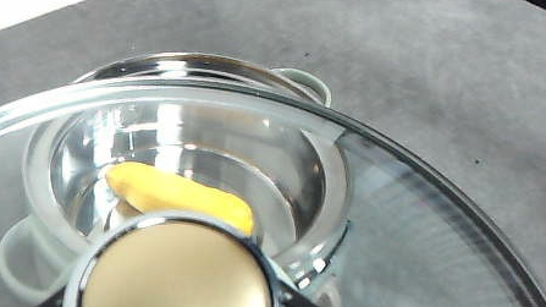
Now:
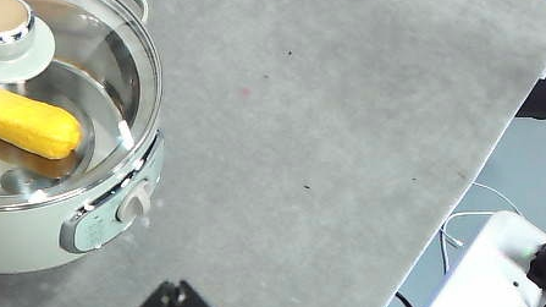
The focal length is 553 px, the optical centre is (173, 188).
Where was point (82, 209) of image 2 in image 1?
hidden
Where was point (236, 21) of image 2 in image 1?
[410, 127]
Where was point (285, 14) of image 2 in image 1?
[466, 122]
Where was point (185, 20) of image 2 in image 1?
hidden
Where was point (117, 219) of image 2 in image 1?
out of view
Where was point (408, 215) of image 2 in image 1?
out of view
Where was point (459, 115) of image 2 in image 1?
out of view
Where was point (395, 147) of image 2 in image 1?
out of view
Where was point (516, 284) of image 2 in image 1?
out of view
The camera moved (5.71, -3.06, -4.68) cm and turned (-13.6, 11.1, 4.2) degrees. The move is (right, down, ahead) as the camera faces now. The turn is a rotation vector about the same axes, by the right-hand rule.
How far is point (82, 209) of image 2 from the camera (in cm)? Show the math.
In image 1: hidden, so can't triangulate
Depth by eye ≈ 40.2 cm
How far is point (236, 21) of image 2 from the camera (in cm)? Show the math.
In image 1: (410, 127)
Lens distortion: small
With the camera's turn undone = (410, 127) rotated by (13.6, -11.1, -4.2) degrees = (291, -18)
Parallax in x = 291 - 236 = 55 px
Pixels from centre = 291 - 173 = 118 px
Depth = (focal length · move right - pixels from centre · move ahead) / parallax = (553 · 5.71 - 118 · (-4.68)) / 55 = (3157.63 - (-552.24)) / 55 = 3709.87 / 55 = 67.5 cm
